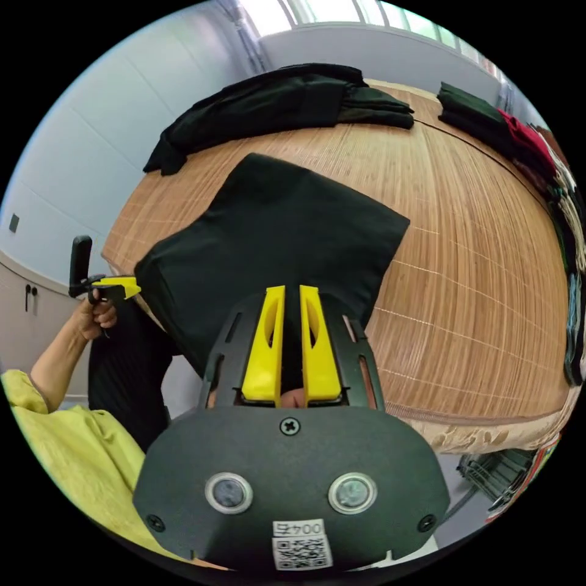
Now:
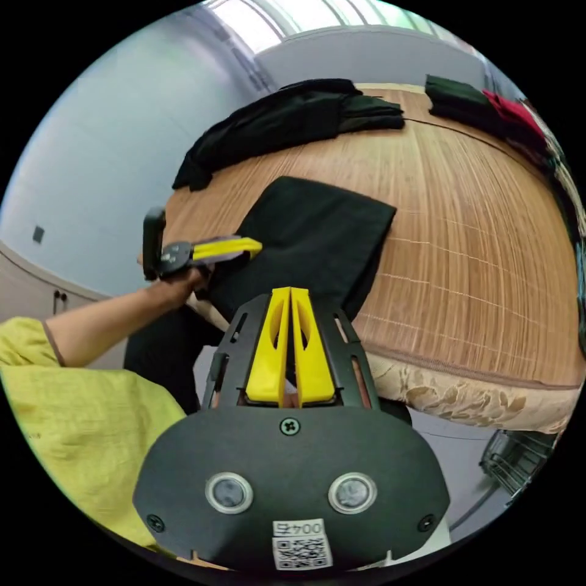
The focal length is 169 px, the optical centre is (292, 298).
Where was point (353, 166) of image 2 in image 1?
[352, 161]
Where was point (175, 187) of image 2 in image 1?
[146, 170]
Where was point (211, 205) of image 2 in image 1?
[179, 193]
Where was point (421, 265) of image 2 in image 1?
[427, 299]
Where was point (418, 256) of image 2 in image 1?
[424, 287]
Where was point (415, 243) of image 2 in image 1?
[422, 269]
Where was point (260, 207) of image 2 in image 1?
[231, 202]
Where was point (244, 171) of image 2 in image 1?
[221, 155]
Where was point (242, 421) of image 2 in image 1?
on the gripper
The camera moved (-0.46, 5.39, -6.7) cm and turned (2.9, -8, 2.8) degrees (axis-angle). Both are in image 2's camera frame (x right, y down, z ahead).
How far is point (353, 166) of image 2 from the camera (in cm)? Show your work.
Same point in image 1: (352, 161)
Lens distortion: too large to triangulate
Depth by eye ≈ 32.8 cm
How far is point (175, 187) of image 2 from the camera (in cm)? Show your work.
Same point in image 1: (146, 170)
Lens distortion: too large to triangulate
Depth by eye ≈ 64.3 cm
